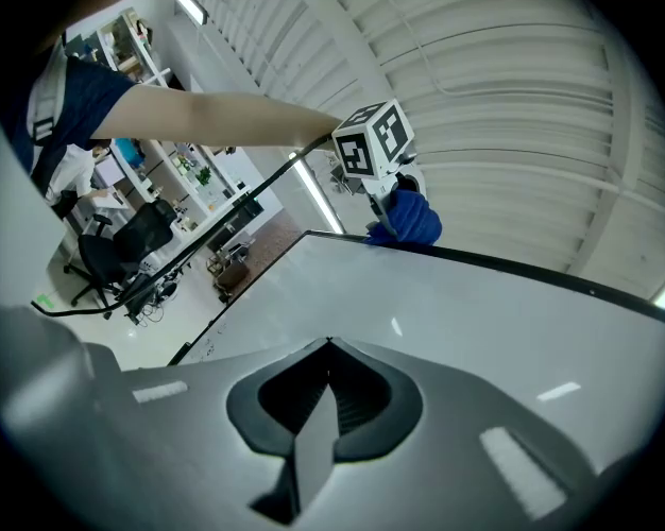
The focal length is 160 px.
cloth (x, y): (x=412, y=220)
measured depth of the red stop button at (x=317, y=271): no red stop button visible
